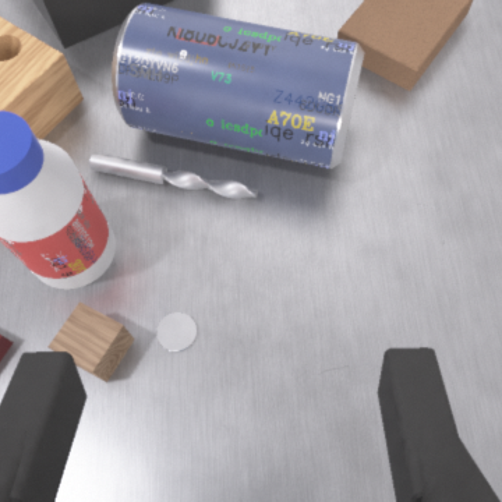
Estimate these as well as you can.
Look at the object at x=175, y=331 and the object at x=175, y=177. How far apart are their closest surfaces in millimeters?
Approx. 69 mm.
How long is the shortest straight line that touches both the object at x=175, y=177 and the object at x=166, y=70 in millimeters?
Approx. 17 mm.
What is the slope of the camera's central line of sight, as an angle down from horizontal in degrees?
Approx. 66°.
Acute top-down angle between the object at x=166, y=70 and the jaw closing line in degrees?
Approx. 14°.
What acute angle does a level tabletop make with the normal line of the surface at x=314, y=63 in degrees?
Approx. 83°.
